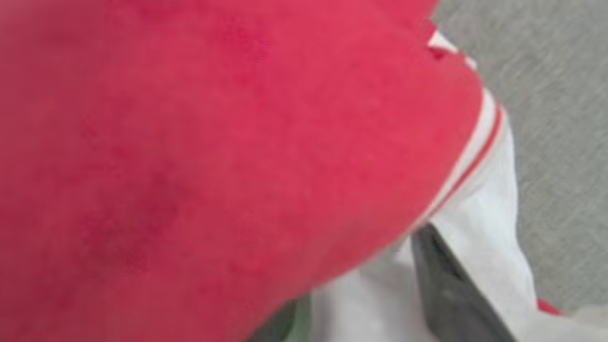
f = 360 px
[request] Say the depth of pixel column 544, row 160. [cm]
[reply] Pixel column 544, row 160 sits about 12.7 cm away.
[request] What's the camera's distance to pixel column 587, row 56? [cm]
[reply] It's roughly 12.6 cm from the lens.
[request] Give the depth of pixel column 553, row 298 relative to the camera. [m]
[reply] The depth is 0.129 m.
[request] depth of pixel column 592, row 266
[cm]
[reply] 12.8 cm from the camera.
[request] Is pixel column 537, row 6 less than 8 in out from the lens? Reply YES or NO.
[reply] YES
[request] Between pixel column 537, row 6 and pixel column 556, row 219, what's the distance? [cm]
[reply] 8.3 cm
